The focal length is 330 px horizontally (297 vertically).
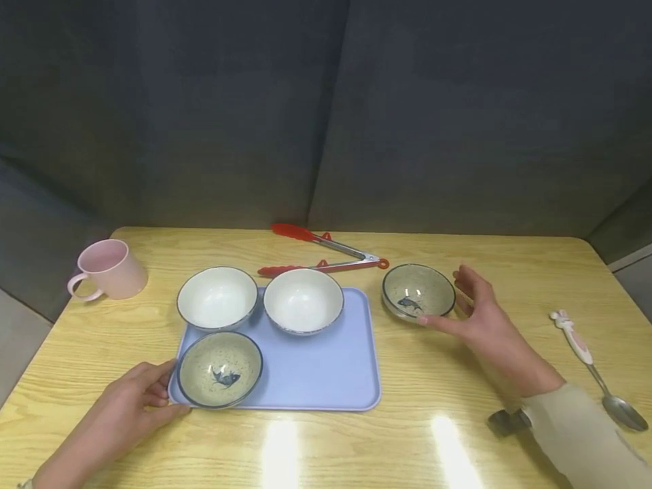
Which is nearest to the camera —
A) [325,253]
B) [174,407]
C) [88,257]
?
[174,407]

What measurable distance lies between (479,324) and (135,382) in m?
0.439

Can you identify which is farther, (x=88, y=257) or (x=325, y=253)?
(x=325, y=253)

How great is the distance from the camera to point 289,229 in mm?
678

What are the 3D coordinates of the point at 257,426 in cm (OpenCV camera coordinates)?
(-9.2, 27.3, 44.5)

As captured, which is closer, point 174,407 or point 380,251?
point 174,407

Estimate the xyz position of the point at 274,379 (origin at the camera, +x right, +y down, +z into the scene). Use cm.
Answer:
(-7.6, 22.0, 48.4)

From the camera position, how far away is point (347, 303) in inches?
22.49

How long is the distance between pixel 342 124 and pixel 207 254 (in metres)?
0.394

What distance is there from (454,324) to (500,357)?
0.206ft

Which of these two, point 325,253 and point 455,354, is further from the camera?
point 325,253

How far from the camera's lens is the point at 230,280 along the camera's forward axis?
0.555 m

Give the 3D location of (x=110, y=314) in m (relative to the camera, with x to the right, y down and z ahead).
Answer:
(-0.378, 0.138, 0.555)

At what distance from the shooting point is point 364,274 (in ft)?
2.032

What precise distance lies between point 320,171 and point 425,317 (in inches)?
11.15

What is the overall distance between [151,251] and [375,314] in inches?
18.43

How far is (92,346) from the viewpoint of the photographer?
0.514 metres

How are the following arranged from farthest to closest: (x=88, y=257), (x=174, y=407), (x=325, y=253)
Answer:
(x=325, y=253)
(x=88, y=257)
(x=174, y=407)

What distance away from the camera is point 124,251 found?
538 millimetres

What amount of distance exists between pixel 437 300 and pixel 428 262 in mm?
97

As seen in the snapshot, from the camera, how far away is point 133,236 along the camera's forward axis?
0.696 meters

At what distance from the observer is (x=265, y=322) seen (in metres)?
0.550

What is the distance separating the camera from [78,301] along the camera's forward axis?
56.7 centimetres
